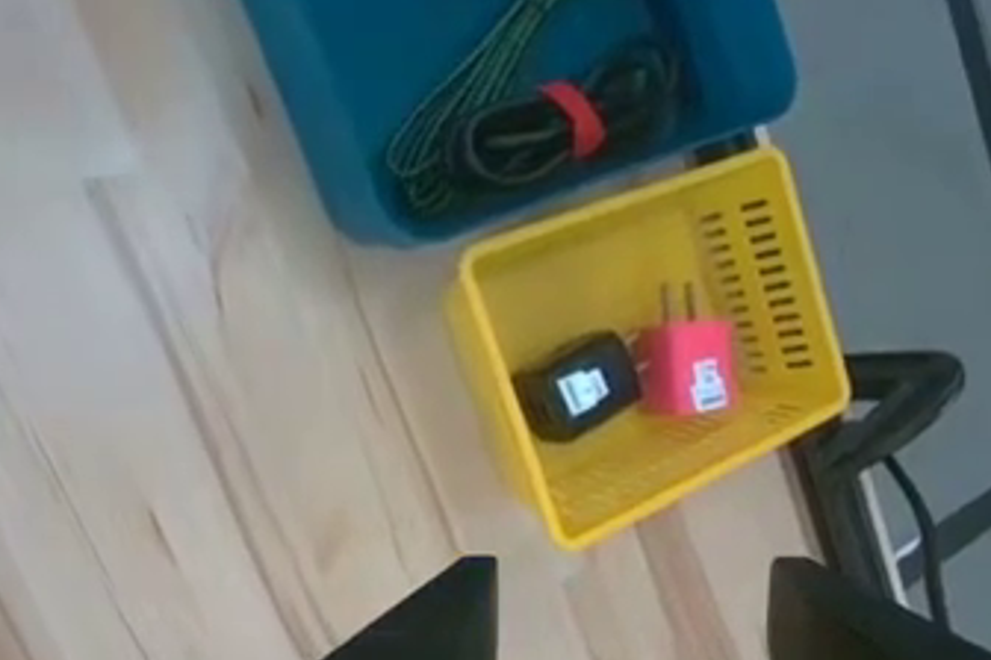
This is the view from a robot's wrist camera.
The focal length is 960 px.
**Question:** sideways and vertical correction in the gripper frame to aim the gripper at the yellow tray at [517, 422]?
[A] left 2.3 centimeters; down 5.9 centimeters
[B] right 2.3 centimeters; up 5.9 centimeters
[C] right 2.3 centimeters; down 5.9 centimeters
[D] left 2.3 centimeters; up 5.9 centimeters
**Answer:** A

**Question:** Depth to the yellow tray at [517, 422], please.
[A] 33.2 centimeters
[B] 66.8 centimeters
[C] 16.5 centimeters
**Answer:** A

